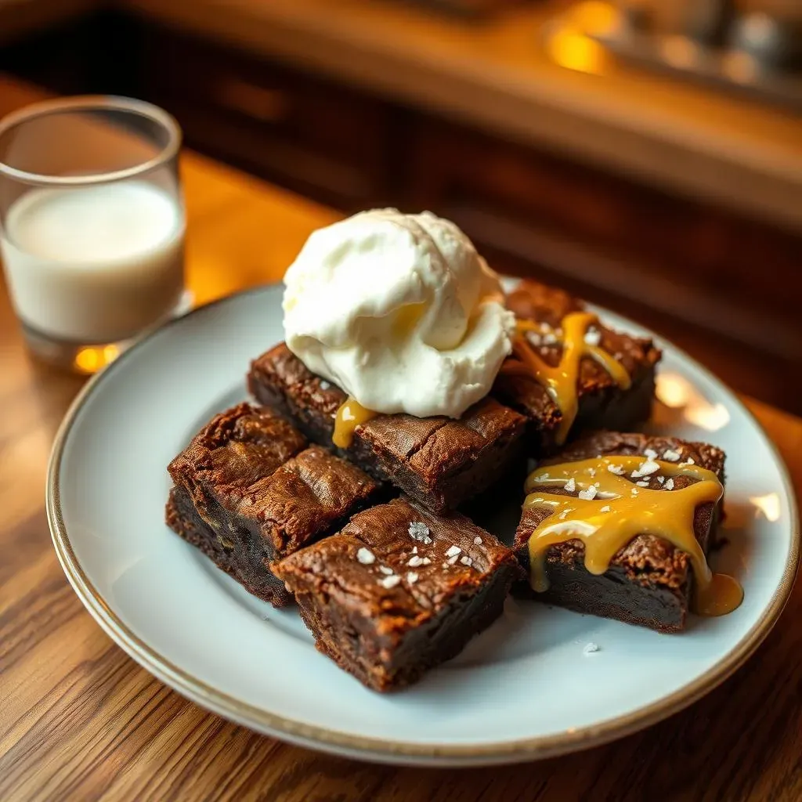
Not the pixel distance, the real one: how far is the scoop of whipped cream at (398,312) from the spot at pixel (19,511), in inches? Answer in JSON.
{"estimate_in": 5.5}
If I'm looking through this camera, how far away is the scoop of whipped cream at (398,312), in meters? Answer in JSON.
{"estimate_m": 0.449}
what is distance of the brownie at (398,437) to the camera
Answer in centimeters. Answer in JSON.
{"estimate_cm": 43.9}
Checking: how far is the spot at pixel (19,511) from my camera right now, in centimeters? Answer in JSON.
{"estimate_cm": 46.5}
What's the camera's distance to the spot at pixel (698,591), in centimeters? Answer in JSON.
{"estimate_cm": 42.0}
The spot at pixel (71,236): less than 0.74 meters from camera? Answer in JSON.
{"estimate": true}
